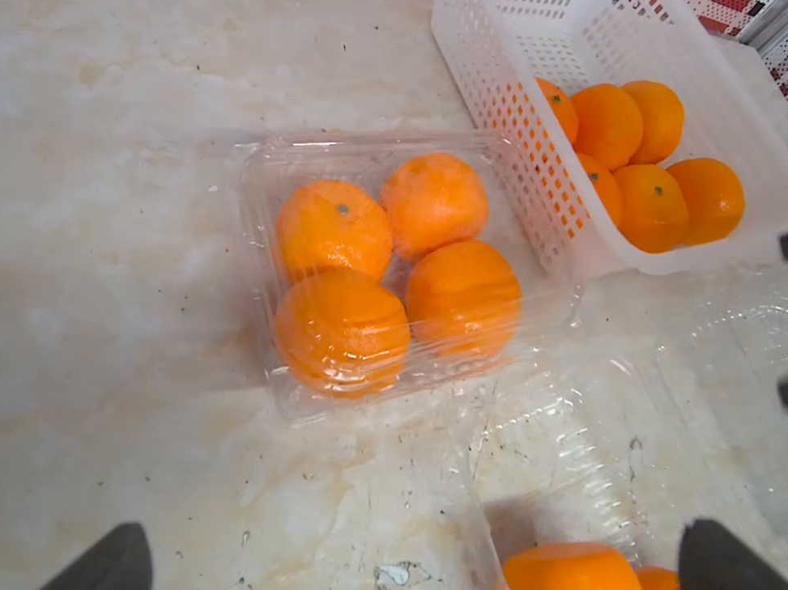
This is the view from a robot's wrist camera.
Q1. Which direction, right or left, is a sideways-moving arm going if it passes over the orange at (575, 585) before the small round bright-orange fruit at (434, 191)?
A1. Left.

Q2. If the camera were pointing due north, would the small round bright-orange fruit at (434, 191) be west or east of the orange at (575, 585)?
A2. West.

